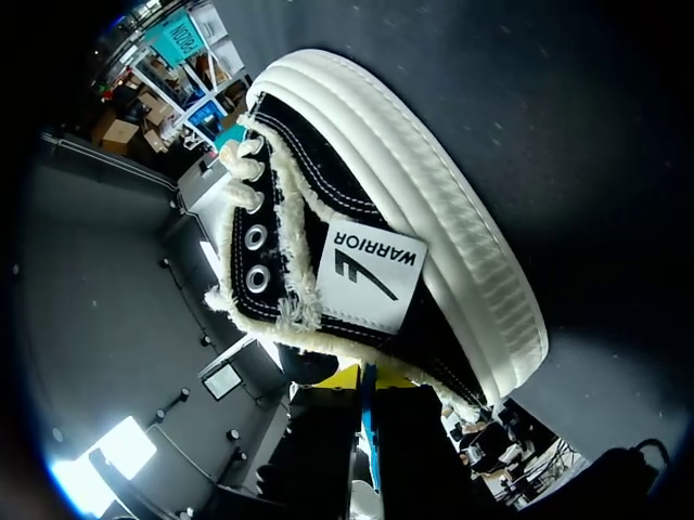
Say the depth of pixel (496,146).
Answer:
Approximately 0.047 metres
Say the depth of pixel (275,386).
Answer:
Approximately 2.961 metres
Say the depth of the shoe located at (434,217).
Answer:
Approximately 0.073 metres
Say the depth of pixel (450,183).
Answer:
Approximately 0.072 metres
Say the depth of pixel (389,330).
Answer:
Approximately 0.079 metres
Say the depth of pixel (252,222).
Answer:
Approximately 0.094 metres
